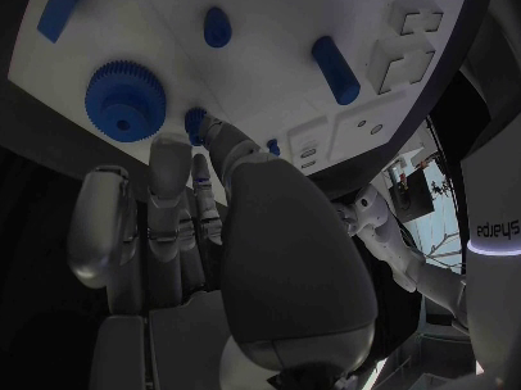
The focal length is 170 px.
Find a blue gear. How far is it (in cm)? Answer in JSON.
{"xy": [123, 99], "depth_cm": 9.2}
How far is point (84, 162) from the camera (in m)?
0.15
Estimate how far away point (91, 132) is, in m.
0.12
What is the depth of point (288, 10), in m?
0.07
